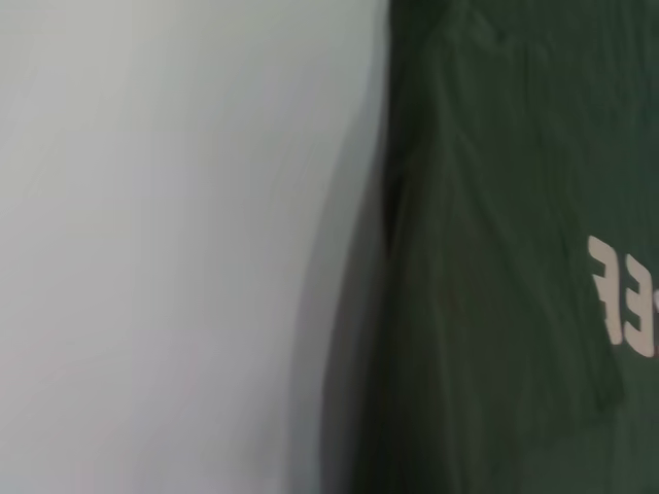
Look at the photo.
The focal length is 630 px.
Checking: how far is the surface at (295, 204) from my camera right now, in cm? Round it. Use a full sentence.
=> In camera coordinates, the surface at (295, 204) has a depth of 20 centimeters.
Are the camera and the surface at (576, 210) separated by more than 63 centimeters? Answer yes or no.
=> no
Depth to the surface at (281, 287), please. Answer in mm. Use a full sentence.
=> The camera sees the surface at (281, 287) at a depth of 190 millimeters.
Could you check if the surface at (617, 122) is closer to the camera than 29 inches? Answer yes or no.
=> yes
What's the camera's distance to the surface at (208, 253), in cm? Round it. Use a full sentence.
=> The camera is separated from the surface at (208, 253) by 18 centimeters.
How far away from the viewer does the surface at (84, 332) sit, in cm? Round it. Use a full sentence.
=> The estimated depth of the surface at (84, 332) from the camera is 15 centimeters.
